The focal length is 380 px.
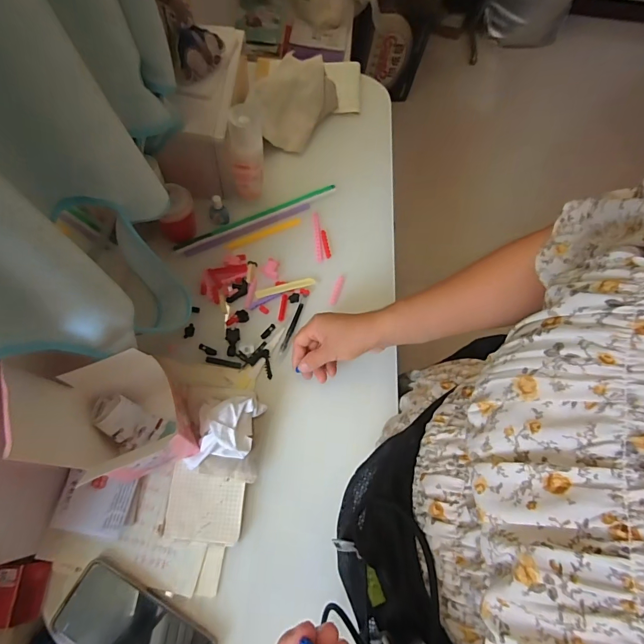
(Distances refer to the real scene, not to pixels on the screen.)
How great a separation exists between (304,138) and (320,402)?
1.565ft

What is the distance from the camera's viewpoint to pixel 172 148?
0.534 m

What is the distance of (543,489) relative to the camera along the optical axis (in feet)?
0.603

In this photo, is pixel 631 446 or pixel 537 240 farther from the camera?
pixel 537 240

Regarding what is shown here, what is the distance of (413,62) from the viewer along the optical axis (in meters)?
1.863

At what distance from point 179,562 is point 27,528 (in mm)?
170

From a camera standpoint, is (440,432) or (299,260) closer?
(440,432)

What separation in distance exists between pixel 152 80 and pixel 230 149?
141 millimetres

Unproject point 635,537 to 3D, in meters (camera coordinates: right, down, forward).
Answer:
(0.121, 0.084, 0.157)

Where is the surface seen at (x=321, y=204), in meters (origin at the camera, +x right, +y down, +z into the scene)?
(-0.005, -0.191, 0.632)

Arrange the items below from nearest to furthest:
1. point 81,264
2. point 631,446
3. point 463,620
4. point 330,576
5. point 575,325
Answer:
1. point 631,446
2. point 575,325
3. point 463,620
4. point 81,264
5. point 330,576

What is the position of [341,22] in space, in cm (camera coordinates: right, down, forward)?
(5.9, -104.0, 135.6)

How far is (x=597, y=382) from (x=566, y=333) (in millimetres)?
29

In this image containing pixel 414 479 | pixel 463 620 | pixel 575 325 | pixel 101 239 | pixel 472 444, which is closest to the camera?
pixel 575 325

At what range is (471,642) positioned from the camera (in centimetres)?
24.7

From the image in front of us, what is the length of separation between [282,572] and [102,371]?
30.8 cm

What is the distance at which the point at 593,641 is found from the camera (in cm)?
15.8

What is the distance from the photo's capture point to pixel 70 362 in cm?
35.5

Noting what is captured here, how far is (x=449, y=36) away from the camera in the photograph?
93.14 inches

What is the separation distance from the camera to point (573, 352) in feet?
0.628

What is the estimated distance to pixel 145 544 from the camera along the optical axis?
41.5 cm

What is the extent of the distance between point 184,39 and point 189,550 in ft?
2.143

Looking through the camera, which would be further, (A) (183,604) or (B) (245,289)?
(B) (245,289)
